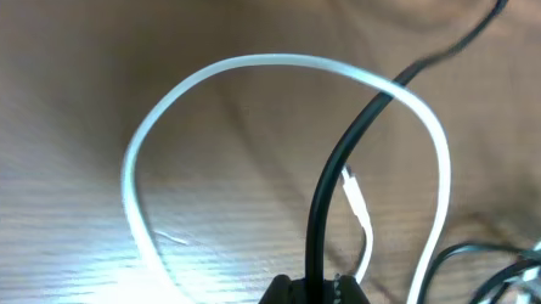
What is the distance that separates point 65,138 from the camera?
0.163 m

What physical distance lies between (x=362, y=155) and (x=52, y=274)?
0.143 metres

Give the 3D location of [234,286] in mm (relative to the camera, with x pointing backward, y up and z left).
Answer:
(-182, -61, 16)

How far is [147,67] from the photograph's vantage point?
0.169 m

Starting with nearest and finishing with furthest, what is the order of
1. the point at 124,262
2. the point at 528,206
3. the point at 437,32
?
the point at 124,262
the point at 437,32
the point at 528,206

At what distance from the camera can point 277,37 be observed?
182 mm

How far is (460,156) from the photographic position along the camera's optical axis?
209 mm

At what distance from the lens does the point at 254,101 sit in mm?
180

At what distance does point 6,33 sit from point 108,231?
0.273 feet

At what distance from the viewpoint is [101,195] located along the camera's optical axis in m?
0.167

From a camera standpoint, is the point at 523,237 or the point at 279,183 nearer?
the point at 279,183

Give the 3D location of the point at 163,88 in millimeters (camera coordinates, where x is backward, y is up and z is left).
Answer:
(-171, 26, 44)

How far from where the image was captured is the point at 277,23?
0.595 feet

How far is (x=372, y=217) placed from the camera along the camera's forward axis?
0.647 feet

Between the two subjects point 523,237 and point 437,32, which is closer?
point 437,32

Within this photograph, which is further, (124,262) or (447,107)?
(447,107)

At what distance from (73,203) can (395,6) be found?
17.2 cm

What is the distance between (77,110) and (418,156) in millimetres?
160

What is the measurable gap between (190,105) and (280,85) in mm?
41

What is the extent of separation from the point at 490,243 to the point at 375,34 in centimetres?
13.8

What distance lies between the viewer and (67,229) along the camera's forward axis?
0.165 meters

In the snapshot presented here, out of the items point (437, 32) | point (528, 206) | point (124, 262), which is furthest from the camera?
point (528, 206)

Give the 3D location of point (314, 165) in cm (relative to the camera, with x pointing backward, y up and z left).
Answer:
(-18.9, -0.7, -2.1)
